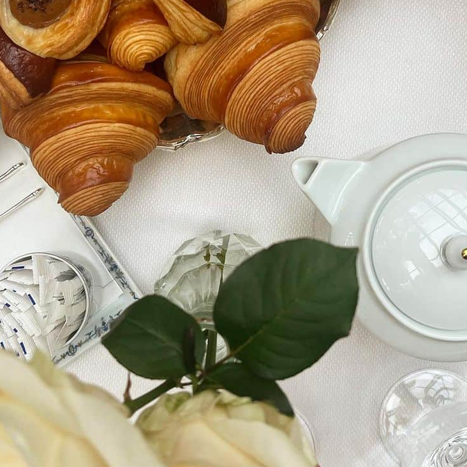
Query: Does the golden croissant at (90, 130) surpass 0.03 meters in width?
Result: Yep.
Query: I'm wondering how far the golden croissant at (90, 130) is from the pile of sugar packets at (33, 305).
Result: 0.11 meters.
